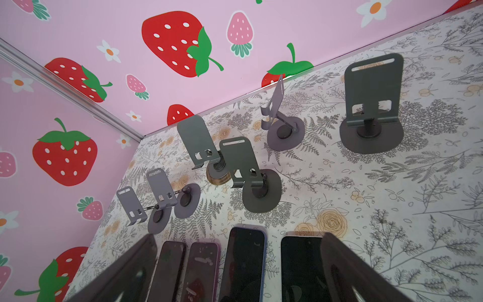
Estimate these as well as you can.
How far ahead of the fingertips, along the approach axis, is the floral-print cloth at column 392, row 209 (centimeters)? 9.9 centimeters
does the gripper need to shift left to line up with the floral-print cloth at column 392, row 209 no
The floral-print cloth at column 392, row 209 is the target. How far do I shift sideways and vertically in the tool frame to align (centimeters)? right by 20.1 centimeters / down by 7.8 centimeters
